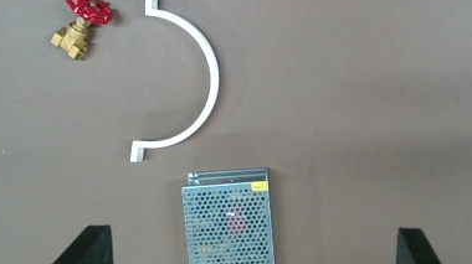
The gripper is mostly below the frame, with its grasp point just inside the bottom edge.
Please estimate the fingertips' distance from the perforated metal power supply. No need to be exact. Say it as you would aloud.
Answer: three hundred ninety-seven millimetres
